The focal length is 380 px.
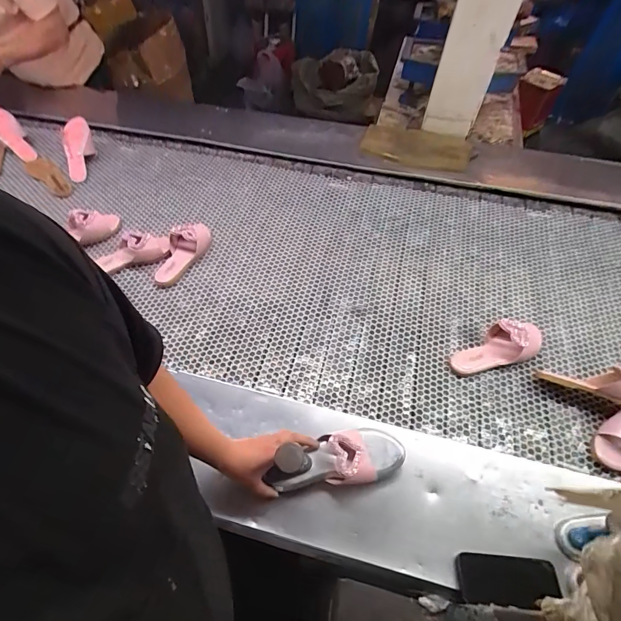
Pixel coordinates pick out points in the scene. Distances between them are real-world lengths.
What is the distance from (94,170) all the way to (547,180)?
149.9cm

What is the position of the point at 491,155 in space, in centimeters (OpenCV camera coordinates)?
(58.0, -49.6, 132.0)

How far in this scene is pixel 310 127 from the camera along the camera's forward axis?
1.40m

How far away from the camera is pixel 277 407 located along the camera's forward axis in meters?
0.75

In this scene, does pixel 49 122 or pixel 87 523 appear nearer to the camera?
pixel 87 523

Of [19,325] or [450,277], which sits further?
[450,277]

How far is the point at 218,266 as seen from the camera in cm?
105.2

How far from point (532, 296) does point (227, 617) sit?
0.98 m

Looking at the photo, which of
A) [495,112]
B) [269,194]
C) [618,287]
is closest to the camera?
[618,287]

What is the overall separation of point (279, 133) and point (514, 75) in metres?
0.85

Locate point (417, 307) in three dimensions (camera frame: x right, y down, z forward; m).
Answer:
(0.263, -0.004, 0.976)

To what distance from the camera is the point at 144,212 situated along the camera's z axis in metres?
1.17

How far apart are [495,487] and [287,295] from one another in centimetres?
60.8

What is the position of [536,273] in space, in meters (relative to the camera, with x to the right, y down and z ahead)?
(0.591, -0.092, 1.058)

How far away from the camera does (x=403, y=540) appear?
625 millimetres

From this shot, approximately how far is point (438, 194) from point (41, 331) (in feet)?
4.06

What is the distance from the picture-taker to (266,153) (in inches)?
53.68

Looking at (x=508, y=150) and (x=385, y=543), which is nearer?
(x=385, y=543)

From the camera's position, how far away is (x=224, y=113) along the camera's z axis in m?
1.56

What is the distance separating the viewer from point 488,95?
153.7cm

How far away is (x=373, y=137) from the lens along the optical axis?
133.0 cm

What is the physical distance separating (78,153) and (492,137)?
1388 mm

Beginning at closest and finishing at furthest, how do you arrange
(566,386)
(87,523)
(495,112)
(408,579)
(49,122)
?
(87,523) → (408,579) → (566,386) → (49,122) → (495,112)
